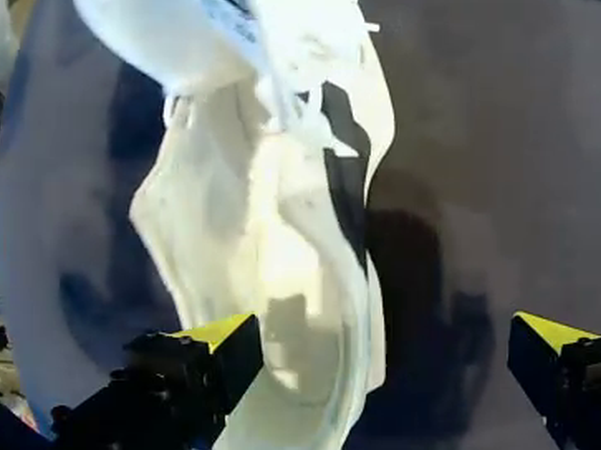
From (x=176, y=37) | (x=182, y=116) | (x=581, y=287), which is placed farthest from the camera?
(x=581, y=287)

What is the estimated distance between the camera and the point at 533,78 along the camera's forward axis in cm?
18.2

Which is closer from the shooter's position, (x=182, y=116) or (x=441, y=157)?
(x=182, y=116)

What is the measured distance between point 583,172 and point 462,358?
0.151m

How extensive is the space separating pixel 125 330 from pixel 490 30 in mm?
362

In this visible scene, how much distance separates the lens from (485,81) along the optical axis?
0.626ft

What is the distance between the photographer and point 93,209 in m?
0.263

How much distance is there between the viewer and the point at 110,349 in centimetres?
26.0

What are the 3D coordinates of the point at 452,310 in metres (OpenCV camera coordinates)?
(0.092, 0.055, 0.197)

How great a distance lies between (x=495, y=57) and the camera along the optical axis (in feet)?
0.619

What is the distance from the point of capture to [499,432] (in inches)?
7.35

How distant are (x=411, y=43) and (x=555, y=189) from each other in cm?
13.9

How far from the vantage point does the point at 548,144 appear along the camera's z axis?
7.12 inches

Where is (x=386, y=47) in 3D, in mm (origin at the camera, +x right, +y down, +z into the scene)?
(53, -119, 207)

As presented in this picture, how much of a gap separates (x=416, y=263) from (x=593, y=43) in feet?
0.727

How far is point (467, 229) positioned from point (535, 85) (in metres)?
0.113

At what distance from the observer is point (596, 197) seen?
0.563 ft

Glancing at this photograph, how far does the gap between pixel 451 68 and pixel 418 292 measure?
0.485 feet

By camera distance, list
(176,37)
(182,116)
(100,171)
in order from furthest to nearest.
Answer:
(100,171) → (182,116) → (176,37)

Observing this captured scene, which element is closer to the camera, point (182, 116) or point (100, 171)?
point (182, 116)

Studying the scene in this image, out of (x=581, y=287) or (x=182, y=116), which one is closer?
(x=182, y=116)

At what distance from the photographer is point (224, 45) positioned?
0.120 m

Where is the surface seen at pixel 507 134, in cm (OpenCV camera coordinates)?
(13.0, -5.7, 18.8)
